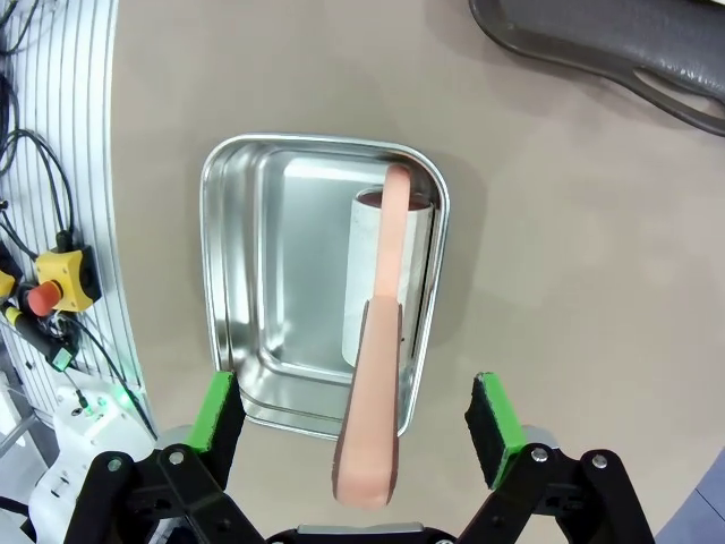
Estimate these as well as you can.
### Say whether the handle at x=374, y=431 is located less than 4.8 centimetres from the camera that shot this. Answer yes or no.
no

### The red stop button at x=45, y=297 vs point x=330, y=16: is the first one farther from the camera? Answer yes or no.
yes

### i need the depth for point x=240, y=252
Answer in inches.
10.0 inches or so.

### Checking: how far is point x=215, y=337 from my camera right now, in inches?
That's 9.3 inches.

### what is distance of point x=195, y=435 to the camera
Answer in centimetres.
Estimated at 10.0 centimetres.

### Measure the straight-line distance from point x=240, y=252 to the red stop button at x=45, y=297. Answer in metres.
About 0.356 metres apart.

